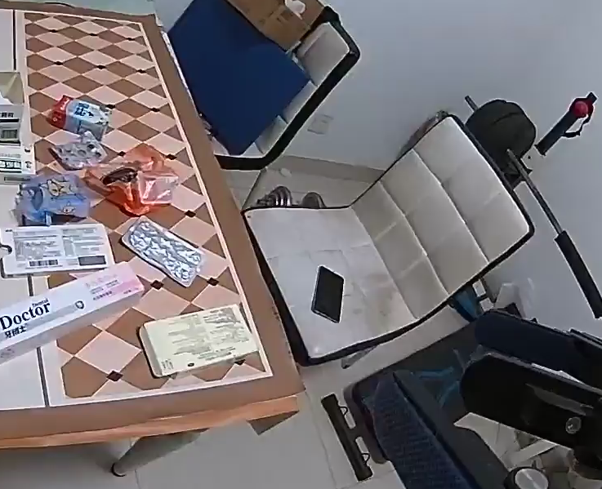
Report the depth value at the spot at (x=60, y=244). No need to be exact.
57 cm
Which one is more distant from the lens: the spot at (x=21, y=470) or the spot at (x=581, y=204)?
The spot at (x=581, y=204)
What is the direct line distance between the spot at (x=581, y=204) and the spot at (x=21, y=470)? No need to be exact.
213 cm
